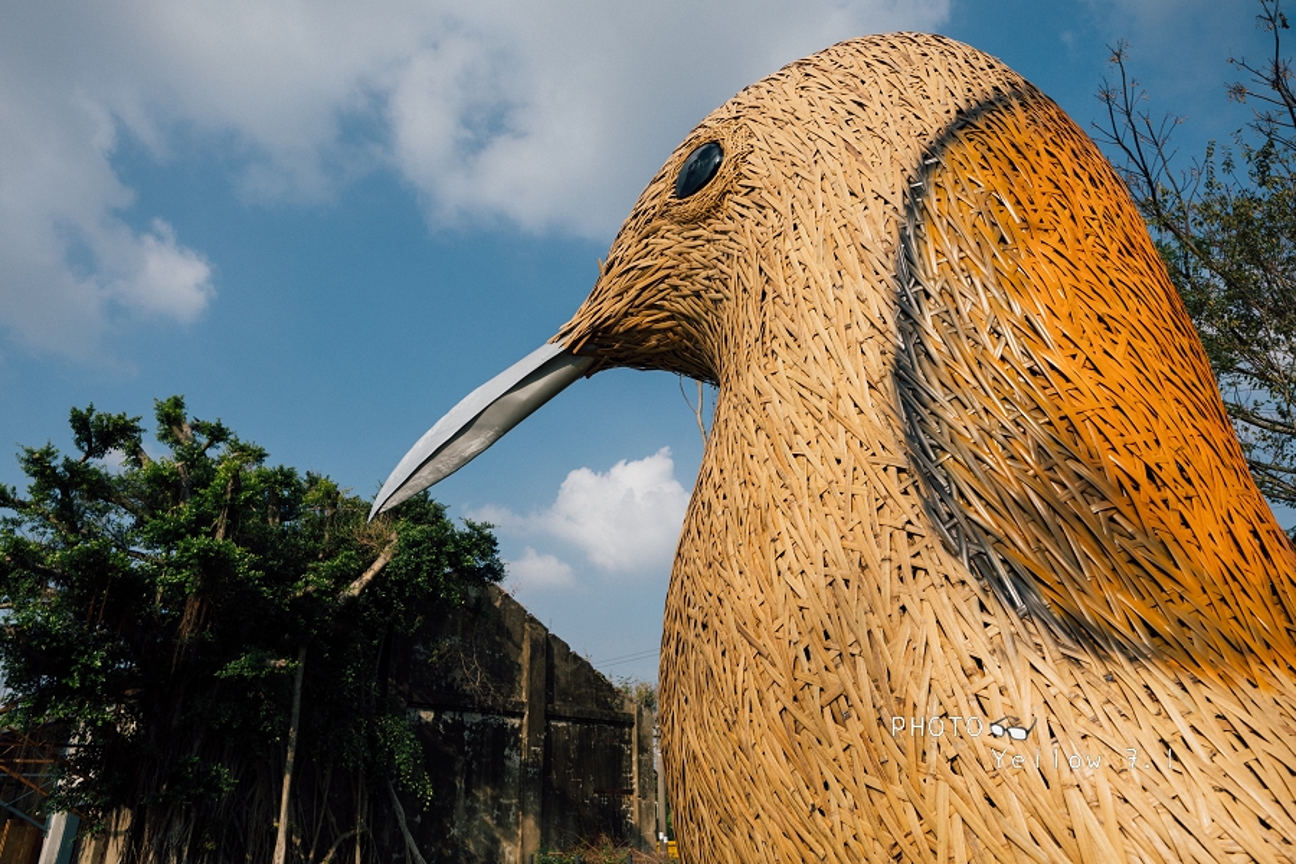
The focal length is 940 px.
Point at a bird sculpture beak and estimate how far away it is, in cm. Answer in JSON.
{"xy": [481, 422], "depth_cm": 437.7}
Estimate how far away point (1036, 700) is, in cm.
268.0
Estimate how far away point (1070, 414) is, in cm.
301.8
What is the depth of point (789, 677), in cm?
306.3
